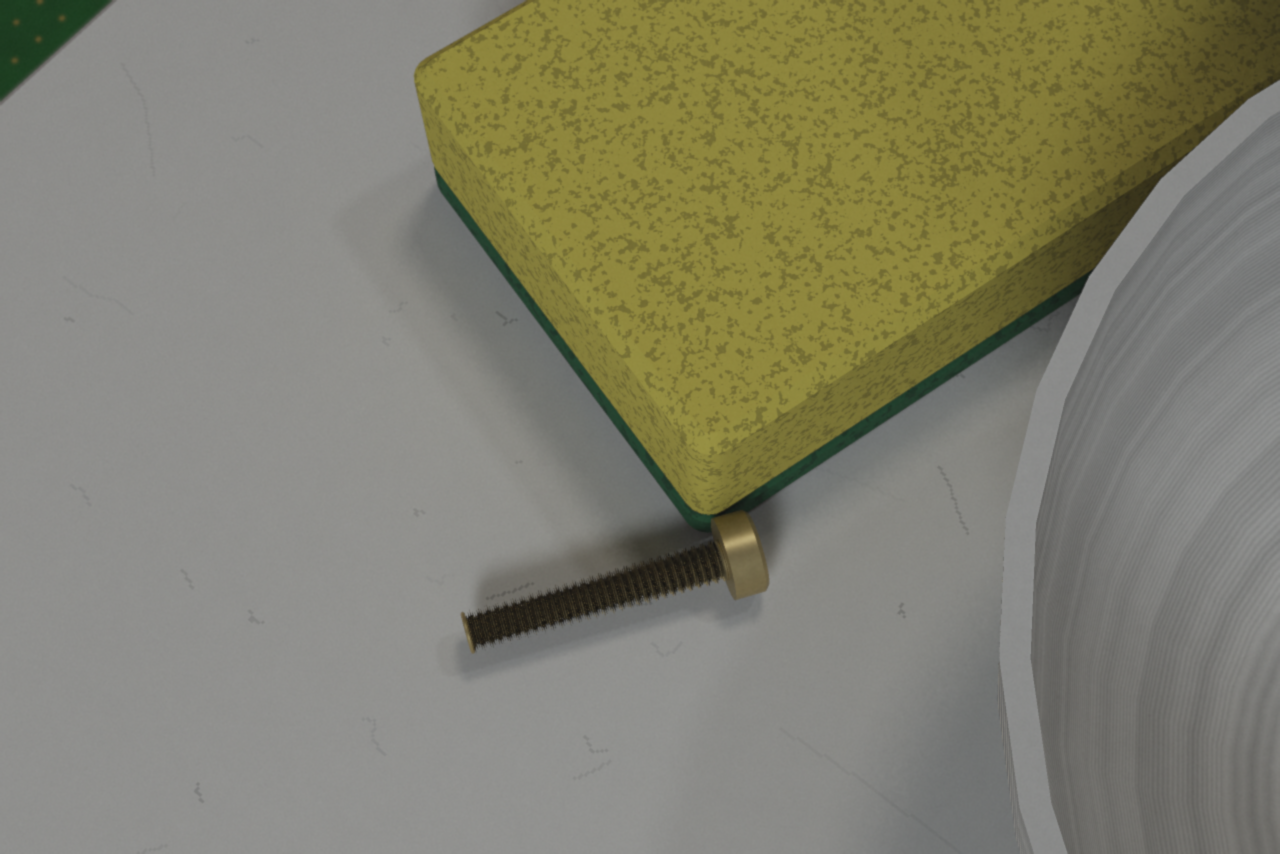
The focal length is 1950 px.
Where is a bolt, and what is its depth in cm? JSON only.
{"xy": [661, 576], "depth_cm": 25.9}
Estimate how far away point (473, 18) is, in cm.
30.4
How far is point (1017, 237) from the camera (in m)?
0.252
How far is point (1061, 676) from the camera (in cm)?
22.0
